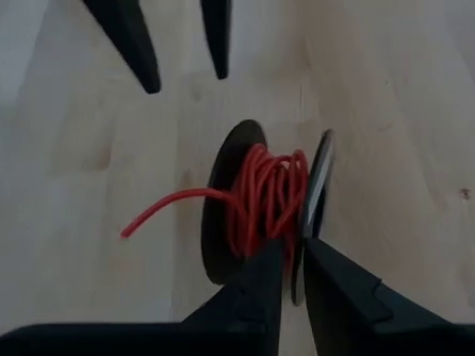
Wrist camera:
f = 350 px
How much should the claw move across and up or down to aim at the small black spool located at 222,262?
To face the small black spool located at 222,262 head-on, the hand should translate 0.025 metres to the left and 0.013 metres down.
How far apart are the fingertips and the tight red coil located at 264,196?
Right now, the tight red coil located at 264,196 is 0.026 metres from the gripper tips.
How far does the hand have to reach forward to get level with the small black spool located at 222,262?
The approach-axis offset between the TCP and the small black spool located at 222,262 is 0.016 metres.
